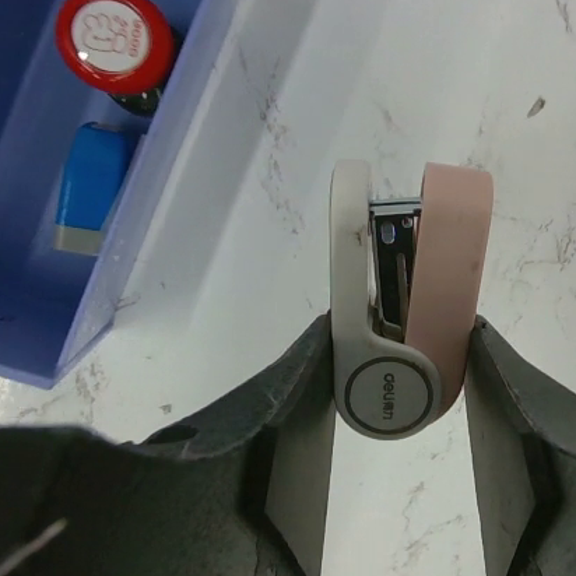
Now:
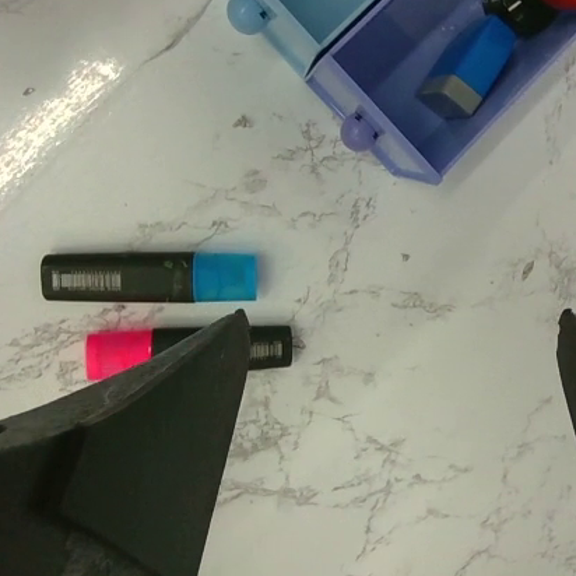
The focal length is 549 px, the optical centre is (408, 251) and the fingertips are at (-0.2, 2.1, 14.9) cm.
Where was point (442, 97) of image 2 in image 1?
[62, 251]
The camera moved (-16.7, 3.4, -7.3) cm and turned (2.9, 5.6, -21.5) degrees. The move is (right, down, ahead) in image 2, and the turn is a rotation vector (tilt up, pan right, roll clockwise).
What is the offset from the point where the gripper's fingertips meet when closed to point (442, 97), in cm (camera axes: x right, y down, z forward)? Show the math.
Match in image 1: (62, 251)
Lens distortion: small
Without the rotation = (62, 251) rotated by (-2.9, -5.6, 21.5) degrees = (6, 134)
Disparity in x = 6 − 442 = -436 px
Pixels from centre = 6 − 408 = -402 px
Depth = (focal length × move right − pixels from centre × move ahead) ÷ disparity = (549 × (-16.7) − (-402) × (-7.3)) ÷ (-436) = (-9168.3 − 2934.6) ÷ (-436) = -12102.9 ÷ (-436) = 27.8 cm
Right of the camera = (x − centre x) × depth ÷ focal length = (442 − 408) × 27.8 ÷ 549 = 1.7 cm
Down from the camera = (y − centre y) × depth ÷ focal length = (97 − 251) × 27.8 ÷ 549 = -7.8 cm
Offset = (right, down, depth) − fingertips = (1.7, -7.8, 27.8) − (-0.2, 2.1, 14.9) = (1.9, -9.9, 12.9) cm
If I closed now, would that point be between the fingertips? no
